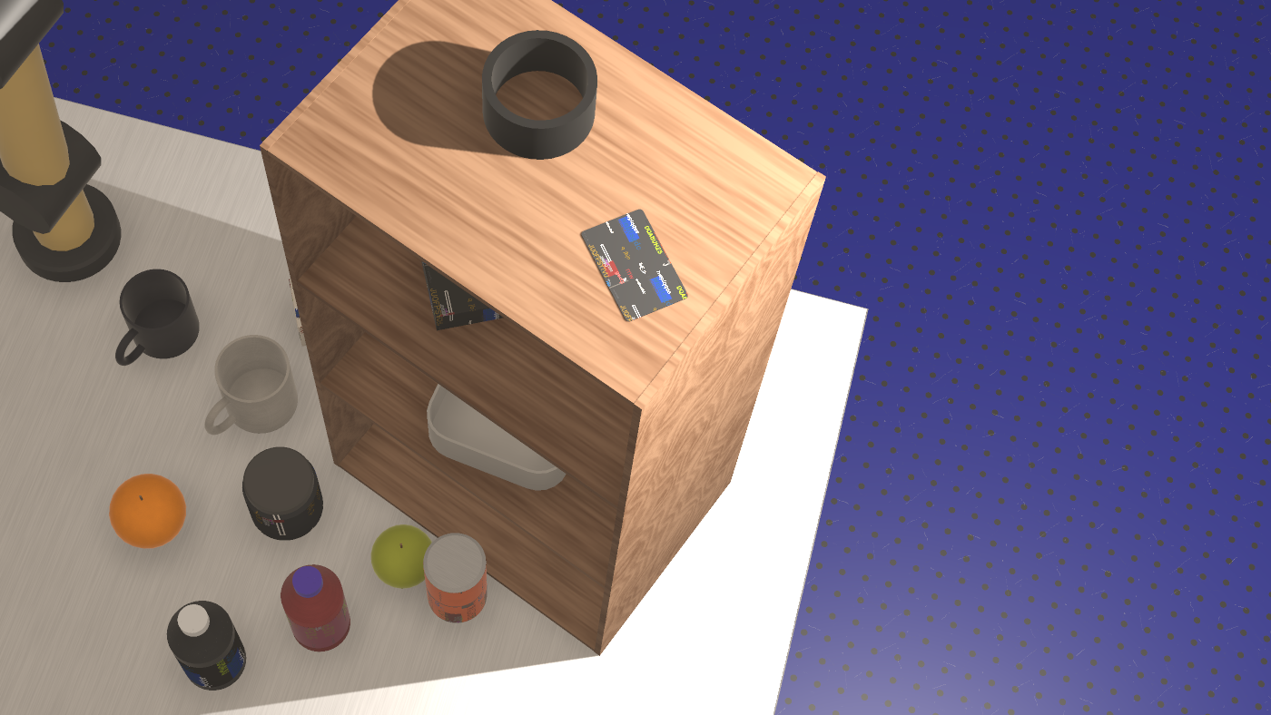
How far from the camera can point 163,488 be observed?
6.759 feet

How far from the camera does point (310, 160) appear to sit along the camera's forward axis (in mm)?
1505

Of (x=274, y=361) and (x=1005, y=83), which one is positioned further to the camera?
(x=1005, y=83)

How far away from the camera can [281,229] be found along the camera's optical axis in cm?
163.2

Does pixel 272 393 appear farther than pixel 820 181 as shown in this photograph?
Yes

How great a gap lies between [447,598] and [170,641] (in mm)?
287

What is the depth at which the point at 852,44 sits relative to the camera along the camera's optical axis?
3284 millimetres

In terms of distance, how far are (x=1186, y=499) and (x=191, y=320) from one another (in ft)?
5.306

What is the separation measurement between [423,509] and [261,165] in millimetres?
492

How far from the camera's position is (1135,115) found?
326.1cm

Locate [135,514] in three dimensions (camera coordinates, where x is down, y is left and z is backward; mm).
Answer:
(169, 539, -2042)

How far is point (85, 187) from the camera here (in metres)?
2.241

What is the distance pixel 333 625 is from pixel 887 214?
1.462 m

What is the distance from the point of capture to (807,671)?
2.825 m

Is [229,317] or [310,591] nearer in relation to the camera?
[310,591]

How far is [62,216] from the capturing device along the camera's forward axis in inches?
84.19

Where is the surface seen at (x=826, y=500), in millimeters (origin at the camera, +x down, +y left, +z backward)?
(222, -297, -2938)
